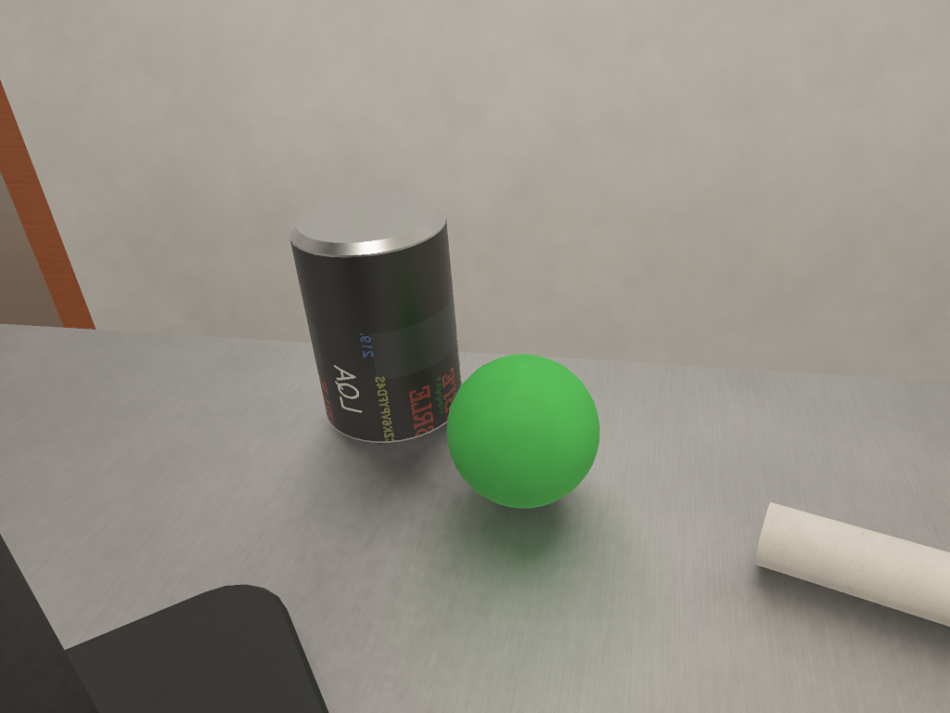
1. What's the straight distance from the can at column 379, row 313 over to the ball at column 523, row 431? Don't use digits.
four inches
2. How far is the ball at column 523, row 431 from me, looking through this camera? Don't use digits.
eleven inches
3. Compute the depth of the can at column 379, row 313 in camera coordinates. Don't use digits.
thirteen inches
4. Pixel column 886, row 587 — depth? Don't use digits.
ten inches
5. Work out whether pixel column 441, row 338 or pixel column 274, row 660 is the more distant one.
pixel column 441, row 338
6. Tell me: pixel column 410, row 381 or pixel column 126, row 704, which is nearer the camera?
pixel column 126, row 704
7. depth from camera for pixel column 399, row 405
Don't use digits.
fourteen inches
